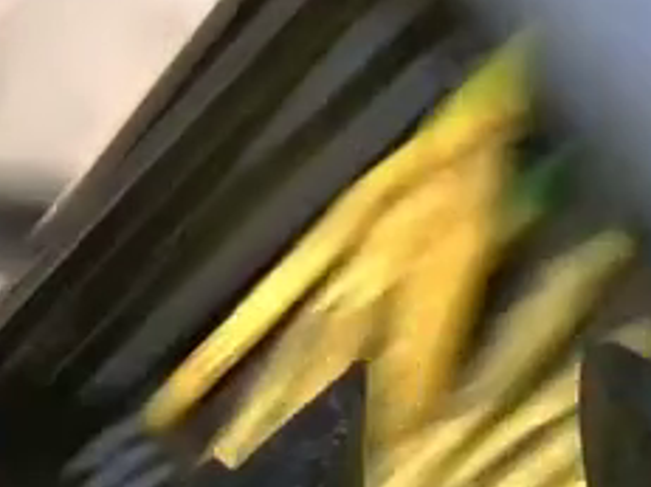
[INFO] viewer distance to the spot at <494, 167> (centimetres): 17.3
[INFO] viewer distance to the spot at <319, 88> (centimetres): 18.5
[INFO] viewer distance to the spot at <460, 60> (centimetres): 18.0
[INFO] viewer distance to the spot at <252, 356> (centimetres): 20.1
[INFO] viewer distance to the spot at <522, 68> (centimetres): 17.9
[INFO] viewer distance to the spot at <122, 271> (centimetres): 18.7
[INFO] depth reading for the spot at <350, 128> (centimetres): 18.4
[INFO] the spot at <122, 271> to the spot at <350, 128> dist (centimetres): 5.5
